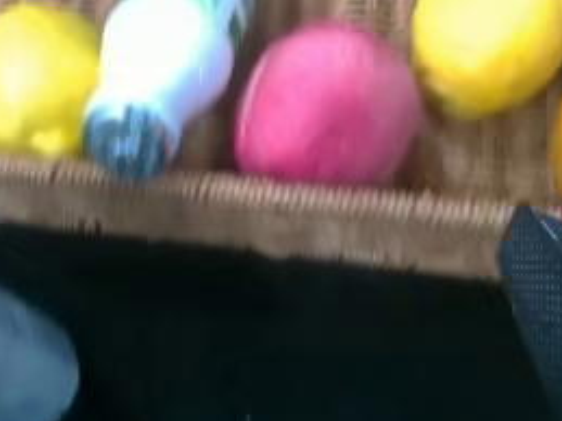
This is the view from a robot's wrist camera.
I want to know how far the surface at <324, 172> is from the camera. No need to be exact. Roughly 264 millimetres
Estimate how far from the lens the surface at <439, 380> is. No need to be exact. Roughly 292 millimetres
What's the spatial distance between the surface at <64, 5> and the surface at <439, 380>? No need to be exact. Roughly 253 millimetres
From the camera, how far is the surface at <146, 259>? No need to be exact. Roughly 310 millimetres
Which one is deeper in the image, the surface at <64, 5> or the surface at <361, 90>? The surface at <64, 5>
